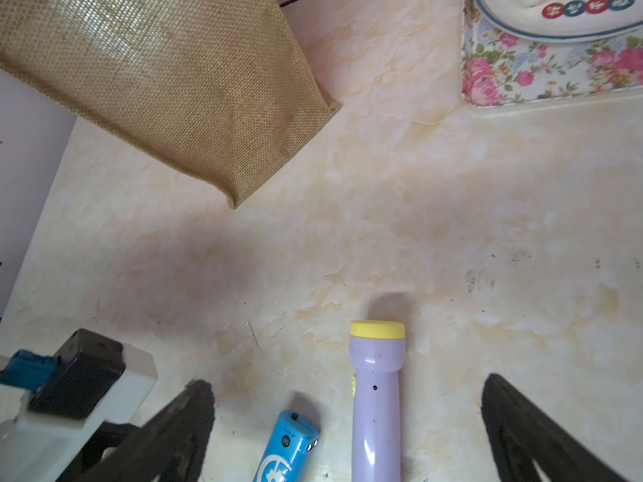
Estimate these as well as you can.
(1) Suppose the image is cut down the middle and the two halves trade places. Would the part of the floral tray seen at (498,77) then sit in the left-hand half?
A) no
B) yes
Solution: B)
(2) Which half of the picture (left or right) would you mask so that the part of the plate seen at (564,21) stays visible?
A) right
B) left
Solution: B)
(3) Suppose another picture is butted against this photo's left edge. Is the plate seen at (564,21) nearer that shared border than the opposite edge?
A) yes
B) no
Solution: B)
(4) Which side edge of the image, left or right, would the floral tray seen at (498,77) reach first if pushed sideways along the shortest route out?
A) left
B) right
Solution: B)
